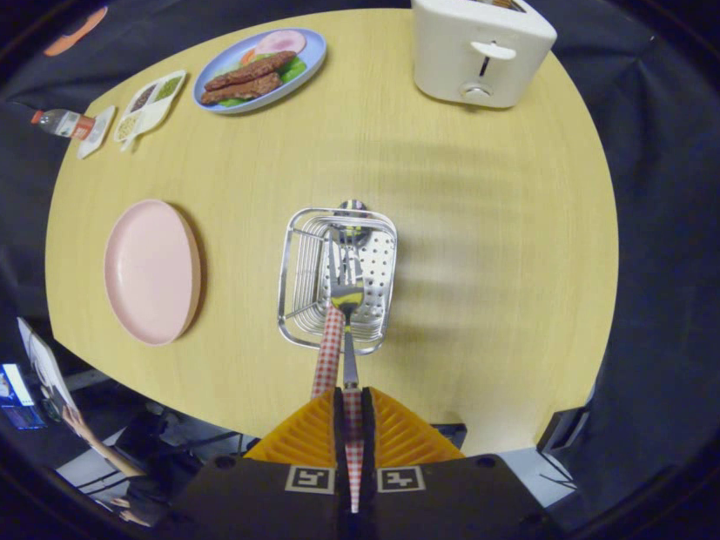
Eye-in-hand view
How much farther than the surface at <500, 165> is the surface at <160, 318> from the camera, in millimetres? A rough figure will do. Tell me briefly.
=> 47mm farther.
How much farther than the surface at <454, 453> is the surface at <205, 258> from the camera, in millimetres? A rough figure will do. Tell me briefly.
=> 234mm farther.
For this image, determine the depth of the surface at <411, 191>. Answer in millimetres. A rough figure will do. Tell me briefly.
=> Depth: 275mm.
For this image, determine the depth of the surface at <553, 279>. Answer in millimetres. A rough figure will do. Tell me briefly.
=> Roughly 257mm from the viewpoint.
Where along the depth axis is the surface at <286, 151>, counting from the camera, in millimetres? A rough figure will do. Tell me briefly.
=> Close to 291mm.
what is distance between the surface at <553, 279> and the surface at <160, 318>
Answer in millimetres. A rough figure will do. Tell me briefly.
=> roughly 494mm
